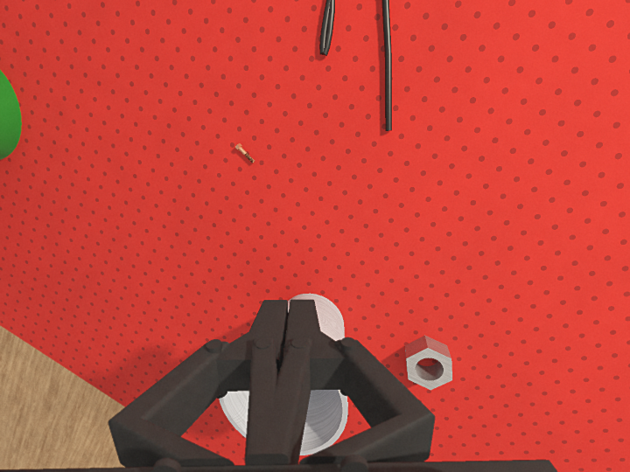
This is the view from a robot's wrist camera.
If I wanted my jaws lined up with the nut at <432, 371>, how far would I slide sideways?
4.1 in to the right
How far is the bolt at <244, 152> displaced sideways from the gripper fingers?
1.6 in to the left
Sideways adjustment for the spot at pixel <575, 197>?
7.1 in to the right
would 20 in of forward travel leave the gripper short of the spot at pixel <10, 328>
No
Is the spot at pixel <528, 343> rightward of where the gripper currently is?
Yes
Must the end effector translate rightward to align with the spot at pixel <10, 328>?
No
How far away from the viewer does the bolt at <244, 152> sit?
9.2 in
